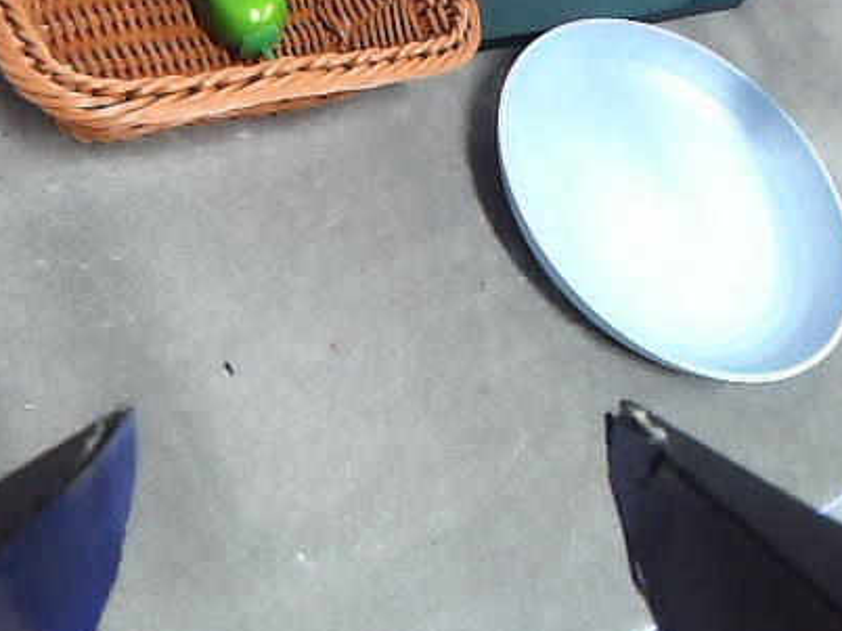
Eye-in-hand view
**side-to-side offset of the green pepper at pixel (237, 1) from fingertips
Use cm.**
left by 5.5 cm

**Is the basket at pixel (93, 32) left or right of the gripper, and by how much in cm?**
left by 11.3 cm

**From the gripper's perspective, how far above or below its aim is the green pepper in cm?**
up by 3.0 cm

**How far is the plate at pixel (675, 202) displaced sideways from the gripper fingers in cm?**
right by 15.1 cm

**Robot, how far up or down in your own frame do you need to shift to line up with the basket in cm?**
up by 1.8 cm

**Project the fingertip-to-basket vector onto the approach axis: how long is it in cm?**
27.3 cm

